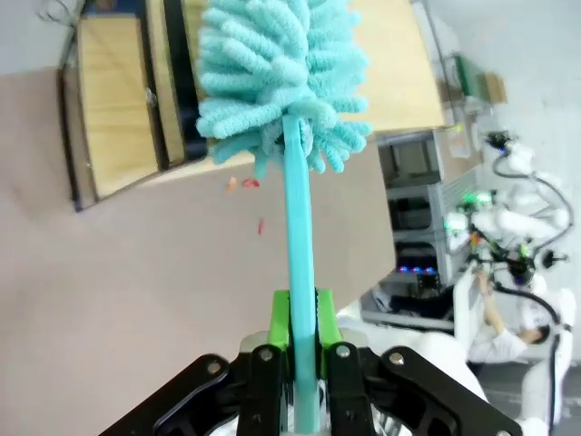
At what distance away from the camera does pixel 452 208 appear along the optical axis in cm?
186.5

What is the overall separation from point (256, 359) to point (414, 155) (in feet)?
7.646

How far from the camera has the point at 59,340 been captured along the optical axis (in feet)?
1.156

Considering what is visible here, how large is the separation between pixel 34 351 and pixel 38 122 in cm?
31.1

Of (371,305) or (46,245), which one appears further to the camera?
(371,305)

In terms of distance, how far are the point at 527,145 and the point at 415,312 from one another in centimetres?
206.7

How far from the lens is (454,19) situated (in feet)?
8.550

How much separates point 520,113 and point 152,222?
133.17 inches

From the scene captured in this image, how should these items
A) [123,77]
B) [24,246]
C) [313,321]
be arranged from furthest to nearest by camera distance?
[24,246] → [123,77] → [313,321]

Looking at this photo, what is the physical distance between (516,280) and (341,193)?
560mm

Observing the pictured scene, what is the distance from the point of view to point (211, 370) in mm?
94

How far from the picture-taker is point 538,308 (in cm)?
72.2

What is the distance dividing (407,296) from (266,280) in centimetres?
182.1

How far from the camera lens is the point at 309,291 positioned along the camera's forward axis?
0.125 m

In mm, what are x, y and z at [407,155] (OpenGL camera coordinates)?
(821, 477, -2211)

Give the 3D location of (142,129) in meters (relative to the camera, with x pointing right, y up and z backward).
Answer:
(-0.151, 0.095, -0.303)

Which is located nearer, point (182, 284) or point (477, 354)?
point (182, 284)

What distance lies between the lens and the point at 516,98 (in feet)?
8.296

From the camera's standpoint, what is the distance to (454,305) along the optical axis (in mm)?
1764

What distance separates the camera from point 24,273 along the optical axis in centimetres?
32.6

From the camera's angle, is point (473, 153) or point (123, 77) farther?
point (473, 153)

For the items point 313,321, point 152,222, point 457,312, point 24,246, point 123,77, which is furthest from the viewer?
point 457,312

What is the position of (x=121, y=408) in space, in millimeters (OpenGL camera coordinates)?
(-262, -285, -403)
